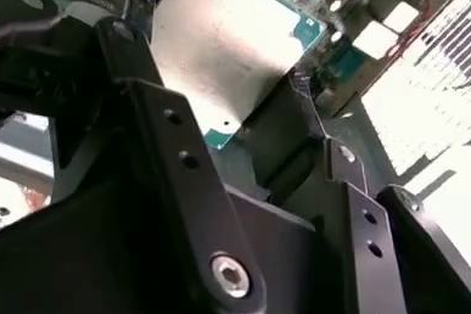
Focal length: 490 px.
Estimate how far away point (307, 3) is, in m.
0.32
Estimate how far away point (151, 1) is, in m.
0.14
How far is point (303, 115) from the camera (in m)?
0.14
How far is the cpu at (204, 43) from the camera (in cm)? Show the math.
Actual size ≈ 4.3 cm
Edge pixels: (155, 11), (272, 88)
Size in the image = √((272 - 155)² + (88 - 11)²) = 140 px
Depth = focal length × actual size / size in the image = 490 × 4.3 / 140 = 15.1 cm
